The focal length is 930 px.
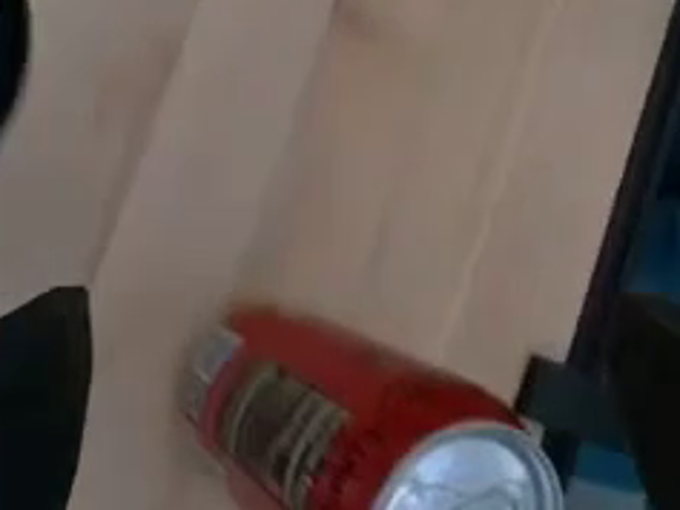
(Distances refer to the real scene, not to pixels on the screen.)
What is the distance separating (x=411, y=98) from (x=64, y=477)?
0.868 feet

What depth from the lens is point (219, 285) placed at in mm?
316

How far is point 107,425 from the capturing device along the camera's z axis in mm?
304

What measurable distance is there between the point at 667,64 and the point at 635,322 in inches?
12.89

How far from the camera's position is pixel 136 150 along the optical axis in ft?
0.973

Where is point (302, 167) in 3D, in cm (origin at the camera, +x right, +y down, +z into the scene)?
(-1.4, -3.1, 32.6)

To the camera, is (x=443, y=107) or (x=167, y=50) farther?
(x=443, y=107)

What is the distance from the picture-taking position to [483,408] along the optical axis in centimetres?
22.6

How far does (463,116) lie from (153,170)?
124 mm

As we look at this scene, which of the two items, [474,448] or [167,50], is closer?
[474,448]

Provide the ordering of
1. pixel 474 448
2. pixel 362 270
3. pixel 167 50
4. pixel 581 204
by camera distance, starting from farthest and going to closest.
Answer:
pixel 581 204 > pixel 362 270 > pixel 167 50 > pixel 474 448

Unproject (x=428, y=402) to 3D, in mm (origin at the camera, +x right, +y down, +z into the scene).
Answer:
(20, 34, 224)

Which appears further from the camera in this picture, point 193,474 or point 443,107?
point 443,107

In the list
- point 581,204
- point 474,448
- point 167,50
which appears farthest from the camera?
point 581,204

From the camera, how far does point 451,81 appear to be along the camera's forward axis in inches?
13.81

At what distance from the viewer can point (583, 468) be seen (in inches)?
16.30

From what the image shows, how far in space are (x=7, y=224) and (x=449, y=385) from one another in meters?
0.144

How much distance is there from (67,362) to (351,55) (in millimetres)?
251

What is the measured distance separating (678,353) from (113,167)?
22.9 cm

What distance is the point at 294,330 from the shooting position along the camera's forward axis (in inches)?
11.34

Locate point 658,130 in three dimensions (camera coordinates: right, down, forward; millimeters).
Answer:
(136, -54, 404)

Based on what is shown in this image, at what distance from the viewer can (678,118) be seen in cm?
40.8

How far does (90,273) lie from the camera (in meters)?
0.295
